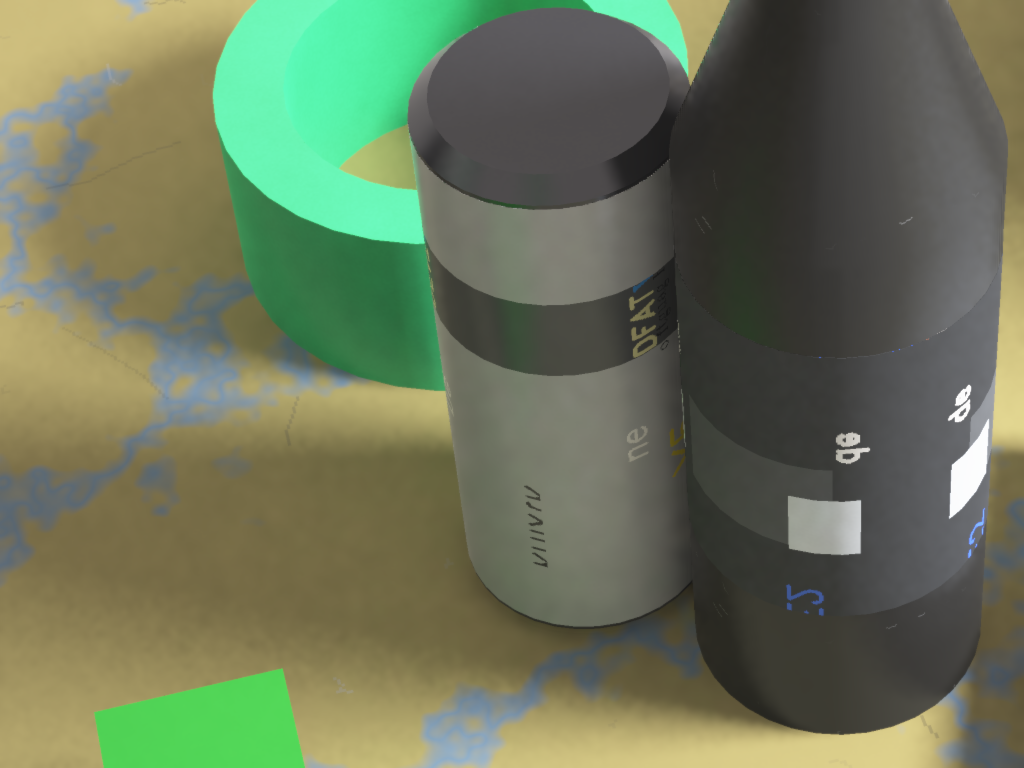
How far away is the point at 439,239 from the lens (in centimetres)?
58.2

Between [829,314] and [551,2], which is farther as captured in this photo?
[551,2]

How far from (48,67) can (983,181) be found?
325 millimetres

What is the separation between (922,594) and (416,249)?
0.457 ft

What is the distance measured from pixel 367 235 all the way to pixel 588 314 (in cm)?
10.5

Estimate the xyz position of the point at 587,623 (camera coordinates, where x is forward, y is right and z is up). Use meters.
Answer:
(0.651, 0.016, -0.050)

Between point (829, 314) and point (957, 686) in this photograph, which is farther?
point (957, 686)

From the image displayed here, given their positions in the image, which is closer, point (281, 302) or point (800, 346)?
point (800, 346)

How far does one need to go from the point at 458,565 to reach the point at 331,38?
0.451 ft

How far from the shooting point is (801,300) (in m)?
0.539

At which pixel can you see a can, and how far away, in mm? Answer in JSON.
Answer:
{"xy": [559, 308], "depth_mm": 579}

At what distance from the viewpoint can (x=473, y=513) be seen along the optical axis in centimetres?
64.4

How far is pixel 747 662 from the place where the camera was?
2.061 ft

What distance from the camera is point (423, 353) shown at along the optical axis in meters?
0.697

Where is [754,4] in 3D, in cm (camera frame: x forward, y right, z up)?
(51.8, 4.0, 6.3)

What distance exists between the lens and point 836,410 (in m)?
0.559

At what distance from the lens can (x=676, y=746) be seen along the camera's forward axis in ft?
2.085

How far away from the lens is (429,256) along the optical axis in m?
0.594
